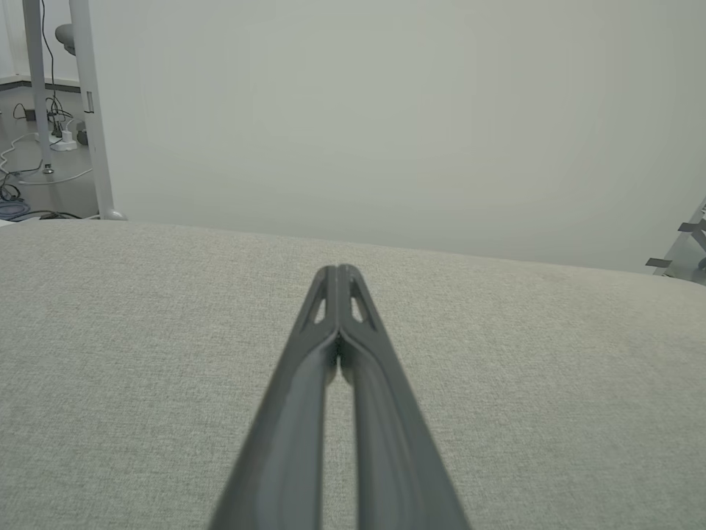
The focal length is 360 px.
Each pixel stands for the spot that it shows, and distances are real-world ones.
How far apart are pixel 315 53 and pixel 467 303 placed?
43.6 cm

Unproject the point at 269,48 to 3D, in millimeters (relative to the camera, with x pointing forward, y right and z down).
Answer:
(526, -128, -334)

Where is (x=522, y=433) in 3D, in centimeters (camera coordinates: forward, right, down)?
(25.7, 11.6, 11.6)

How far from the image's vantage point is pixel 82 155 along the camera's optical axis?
147.2cm

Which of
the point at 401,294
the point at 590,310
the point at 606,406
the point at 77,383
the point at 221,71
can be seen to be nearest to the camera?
the point at 77,383

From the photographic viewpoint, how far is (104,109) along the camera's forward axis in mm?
548

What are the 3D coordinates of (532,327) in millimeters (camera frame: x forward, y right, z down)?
(364, 173, 61)

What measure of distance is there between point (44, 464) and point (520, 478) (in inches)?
10.82

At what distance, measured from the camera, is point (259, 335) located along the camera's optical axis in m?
0.283

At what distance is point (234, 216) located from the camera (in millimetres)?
676

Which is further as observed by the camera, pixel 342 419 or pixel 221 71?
pixel 221 71

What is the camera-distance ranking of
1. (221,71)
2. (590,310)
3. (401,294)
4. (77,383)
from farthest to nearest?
(221,71)
(590,310)
(401,294)
(77,383)

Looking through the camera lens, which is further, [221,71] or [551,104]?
[551,104]

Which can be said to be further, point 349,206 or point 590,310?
point 349,206

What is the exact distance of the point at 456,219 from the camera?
0.725 m

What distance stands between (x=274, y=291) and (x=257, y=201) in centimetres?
37.6

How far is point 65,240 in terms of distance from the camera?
35.4 centimetres

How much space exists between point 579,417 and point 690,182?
73.1cm

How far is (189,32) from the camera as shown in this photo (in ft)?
1.645

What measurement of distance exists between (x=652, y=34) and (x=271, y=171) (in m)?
0.658

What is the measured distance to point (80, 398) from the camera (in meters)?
0.210

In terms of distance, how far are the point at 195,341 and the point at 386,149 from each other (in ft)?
1.596

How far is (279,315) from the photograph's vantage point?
30.7 centimetres
